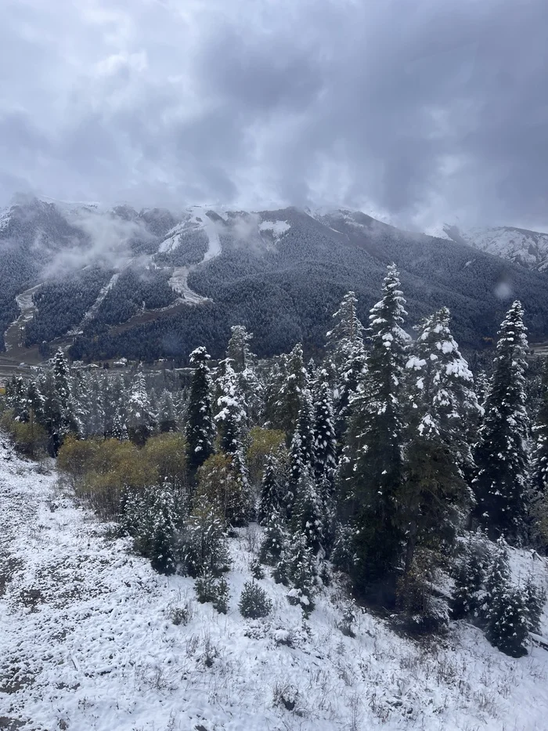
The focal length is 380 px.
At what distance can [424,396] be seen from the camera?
58.1 ft

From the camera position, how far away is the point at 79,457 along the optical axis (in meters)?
38.6

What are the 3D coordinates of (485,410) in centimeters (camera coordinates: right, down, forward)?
(1532, 323, 2766)

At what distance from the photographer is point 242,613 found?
1584 centimetres

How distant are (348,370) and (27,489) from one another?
29511 mm

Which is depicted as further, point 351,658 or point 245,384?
point 245,384

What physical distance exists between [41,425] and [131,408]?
45.6 feet

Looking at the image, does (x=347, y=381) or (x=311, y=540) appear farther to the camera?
(x=347, y=381)

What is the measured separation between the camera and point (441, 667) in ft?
49.1

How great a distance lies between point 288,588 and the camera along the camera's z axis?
18.7 m

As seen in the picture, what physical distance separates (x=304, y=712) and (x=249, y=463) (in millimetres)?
21205

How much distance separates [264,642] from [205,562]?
14.2 feet

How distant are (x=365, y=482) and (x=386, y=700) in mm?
8894

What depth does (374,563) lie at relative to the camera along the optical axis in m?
19.5

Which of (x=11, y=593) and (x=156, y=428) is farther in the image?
(x=156, y=428)

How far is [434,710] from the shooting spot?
42.0 ft

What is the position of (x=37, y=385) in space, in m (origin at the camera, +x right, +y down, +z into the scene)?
(-32.08, 2.76, 51.78)

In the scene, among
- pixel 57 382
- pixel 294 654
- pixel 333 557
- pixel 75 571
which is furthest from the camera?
pixel 57 382

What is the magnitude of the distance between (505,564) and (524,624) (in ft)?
7.53

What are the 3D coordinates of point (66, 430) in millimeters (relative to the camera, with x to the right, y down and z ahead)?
(-27376, 8558, 50344)

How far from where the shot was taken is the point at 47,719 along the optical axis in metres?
10.5

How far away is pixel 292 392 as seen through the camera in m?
33.9

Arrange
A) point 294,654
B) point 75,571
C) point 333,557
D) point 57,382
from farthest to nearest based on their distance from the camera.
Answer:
point 57,382
point 333,557
point 75,571
point 294,654
